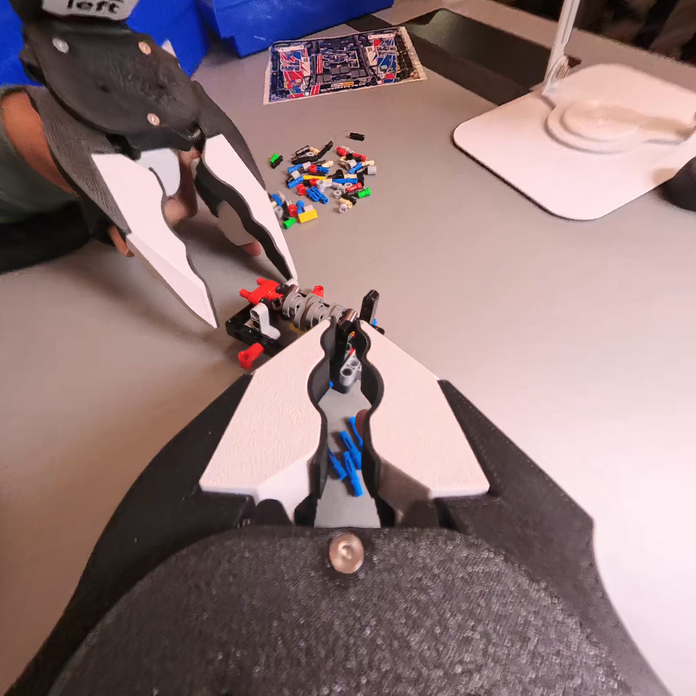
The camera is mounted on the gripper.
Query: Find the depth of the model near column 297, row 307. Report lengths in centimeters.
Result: 16.8cm.
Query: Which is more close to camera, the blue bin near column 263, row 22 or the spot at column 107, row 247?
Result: The spot at column 107, row 247.
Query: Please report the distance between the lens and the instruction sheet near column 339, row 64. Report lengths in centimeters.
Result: 39.6cm.
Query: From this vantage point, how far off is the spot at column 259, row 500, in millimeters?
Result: 62mm.
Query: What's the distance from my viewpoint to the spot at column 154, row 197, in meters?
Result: 0.162m.
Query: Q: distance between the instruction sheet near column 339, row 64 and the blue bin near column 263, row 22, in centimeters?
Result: 13.0cm.
